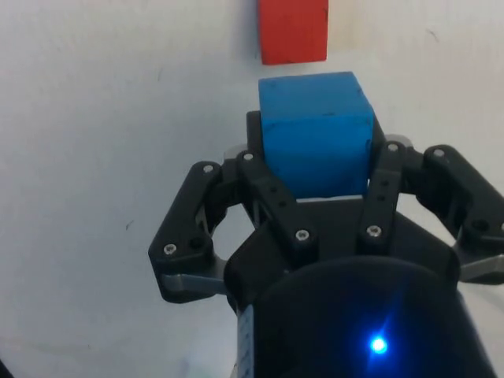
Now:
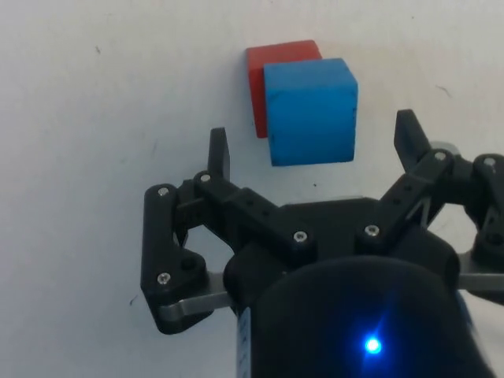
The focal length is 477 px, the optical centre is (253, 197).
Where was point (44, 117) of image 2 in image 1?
[58, 36]
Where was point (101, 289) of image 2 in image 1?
[100, 211]
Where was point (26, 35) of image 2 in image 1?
out of view
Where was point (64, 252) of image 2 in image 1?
[67, 172]
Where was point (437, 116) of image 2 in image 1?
[425, 60]
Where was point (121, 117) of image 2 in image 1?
[132, 41]
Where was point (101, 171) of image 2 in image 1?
[108, 93]
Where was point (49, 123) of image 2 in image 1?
[62, 41]
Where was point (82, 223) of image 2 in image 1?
[86, 144]
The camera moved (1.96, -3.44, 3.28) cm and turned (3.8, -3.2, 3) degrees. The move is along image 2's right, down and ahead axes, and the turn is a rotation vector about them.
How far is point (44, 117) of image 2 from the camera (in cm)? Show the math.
In image 1: (58, 36)
Lens distortion: small
Without the rotation = (58, 36) rotated by (-3.8, 3.2, -3) degrees = (85, 83)
Disparity in x = 85 − 44 = 41 px
Pixels from centre = 85 − 253 = -168 px
Depth = (focal length × move right − pixels from centre × move ahead) / disparity = (477 × 1.96 − (-168) × 3.28) / 41 = (934.92 − (-551.04)) / 41 = 1485.96 / 41 = 36.2 cm
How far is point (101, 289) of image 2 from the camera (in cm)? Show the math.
In image 1: (100, 211)
Lens distortion: small
Without the rotation = (100, 211) rotated by (-3.8, 3.2, -3) degrees = (130, 250)
Disparity in y = 250 − 289 = -39 px
Pixels from centre = 250 − 197 = 53 px
Depth = (focal length × move down − pixels from centre × move ahead) / disparity = (477 × (-3.44) − 53 × 3.28) / (-39) = (-1640.88 − 173.84) / (-39) = -1814.72 / (-39) = 46.5 cm
